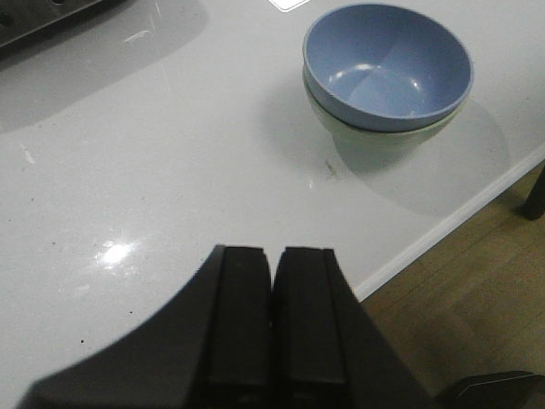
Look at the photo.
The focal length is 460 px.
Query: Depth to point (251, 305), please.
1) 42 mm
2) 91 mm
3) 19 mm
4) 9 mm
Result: 2
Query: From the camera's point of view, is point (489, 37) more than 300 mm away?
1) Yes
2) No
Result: 1
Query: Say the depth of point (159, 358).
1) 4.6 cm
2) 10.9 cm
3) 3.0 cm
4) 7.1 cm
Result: 4
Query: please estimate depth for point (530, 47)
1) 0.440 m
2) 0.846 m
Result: 1
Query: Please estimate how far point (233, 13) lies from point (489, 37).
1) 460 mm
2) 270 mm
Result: 2
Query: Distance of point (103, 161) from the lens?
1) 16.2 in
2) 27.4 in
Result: 1
